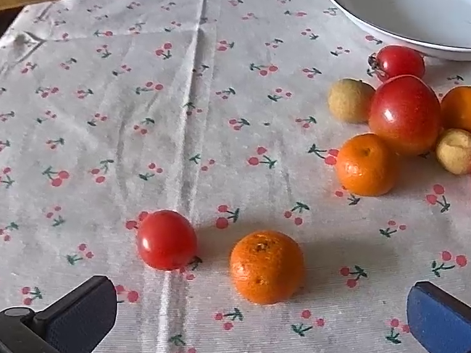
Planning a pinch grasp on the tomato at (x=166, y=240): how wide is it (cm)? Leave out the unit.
2.9
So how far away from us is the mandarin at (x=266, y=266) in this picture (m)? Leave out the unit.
0.189
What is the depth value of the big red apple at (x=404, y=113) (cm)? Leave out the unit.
23.2
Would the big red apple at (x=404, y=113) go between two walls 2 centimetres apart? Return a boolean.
False
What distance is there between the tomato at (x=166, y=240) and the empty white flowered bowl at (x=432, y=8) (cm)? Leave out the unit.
29.2
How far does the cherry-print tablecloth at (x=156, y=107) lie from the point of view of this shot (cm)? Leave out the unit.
29.1
